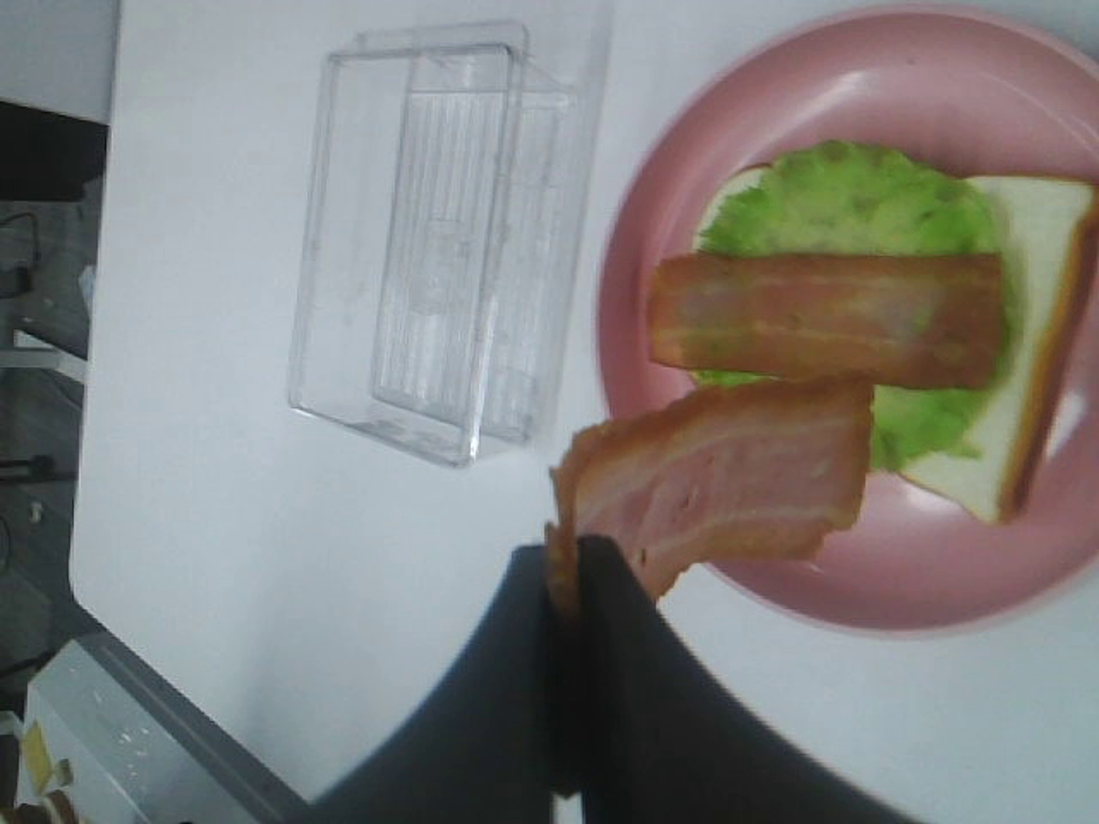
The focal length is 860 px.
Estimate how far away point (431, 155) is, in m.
0.463
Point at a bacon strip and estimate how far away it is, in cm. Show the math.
Pixel: (902, 321)
Edge pixels: (648, 321), (1001, 321)
Span in the image = 1001 - 648 = 353 px
Actual span ≈ 12.4 cm
Distance from the camera = focal length × actual span / span in the image = 860 × 12.4 / 353 = 30.2 cm
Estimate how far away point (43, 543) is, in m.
2.468
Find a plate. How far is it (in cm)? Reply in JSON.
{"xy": [974, 93], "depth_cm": 28.8}
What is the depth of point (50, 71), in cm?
66.4
